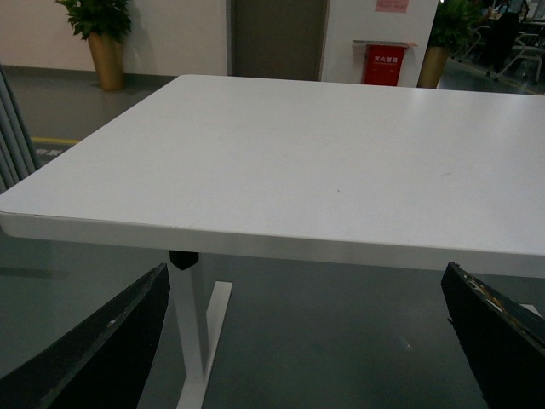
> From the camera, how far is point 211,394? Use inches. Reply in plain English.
The distance between the camera and point 211,394 comes out to 34.2 inches.
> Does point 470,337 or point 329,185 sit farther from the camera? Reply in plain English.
Given point 470,337 and point 329,185, the farther one from the lens is point 329,185.
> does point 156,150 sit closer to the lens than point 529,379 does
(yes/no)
No
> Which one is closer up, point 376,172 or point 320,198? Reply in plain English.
Comparing point 376,172 with point 320,198, the nearer to the camera is point 320,198.
